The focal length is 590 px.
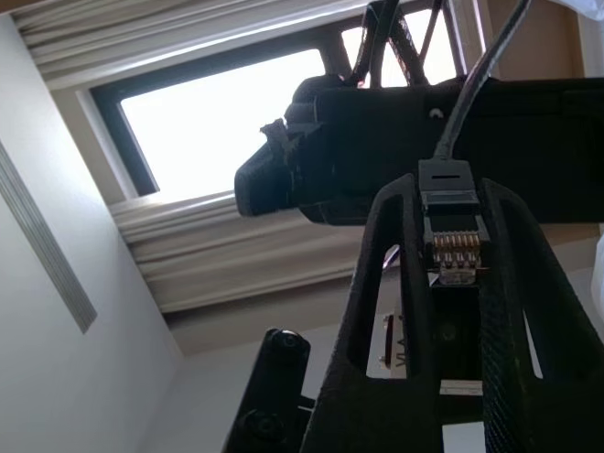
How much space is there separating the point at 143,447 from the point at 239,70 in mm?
1756

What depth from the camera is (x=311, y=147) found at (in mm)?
205

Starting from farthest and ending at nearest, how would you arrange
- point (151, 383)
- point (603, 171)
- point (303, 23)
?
1. point (151, 383)
2. point (303, 23)
3. point (603, 171)

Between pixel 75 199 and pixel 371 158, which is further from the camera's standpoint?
pixel 75 199

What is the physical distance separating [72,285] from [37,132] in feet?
2.059

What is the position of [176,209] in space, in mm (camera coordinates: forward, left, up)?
(2954, 580, 86)

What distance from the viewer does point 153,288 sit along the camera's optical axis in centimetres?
316.1

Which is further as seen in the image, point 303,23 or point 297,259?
point 297,259

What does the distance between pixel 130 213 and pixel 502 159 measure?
9.604ft

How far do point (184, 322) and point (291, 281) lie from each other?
1.994 feet

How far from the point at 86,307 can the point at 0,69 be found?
985 millimetres

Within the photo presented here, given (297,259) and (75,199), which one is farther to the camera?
(297,259)

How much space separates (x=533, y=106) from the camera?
189 mm

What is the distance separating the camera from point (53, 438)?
2.286 m

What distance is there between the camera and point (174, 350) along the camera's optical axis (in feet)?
10.557

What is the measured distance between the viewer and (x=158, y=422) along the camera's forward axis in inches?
113.97

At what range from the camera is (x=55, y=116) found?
2712 mm

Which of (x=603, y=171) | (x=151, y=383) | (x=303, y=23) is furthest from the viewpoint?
(x=151, y=383)

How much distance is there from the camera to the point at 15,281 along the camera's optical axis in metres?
2.275

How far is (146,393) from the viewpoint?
2891 millimetres

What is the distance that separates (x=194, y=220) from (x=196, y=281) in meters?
0.337

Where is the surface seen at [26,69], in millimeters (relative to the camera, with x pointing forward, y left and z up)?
(2653, 1114, 652)

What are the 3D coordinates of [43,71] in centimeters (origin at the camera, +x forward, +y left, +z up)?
(278.0, 110.1, 67.4)
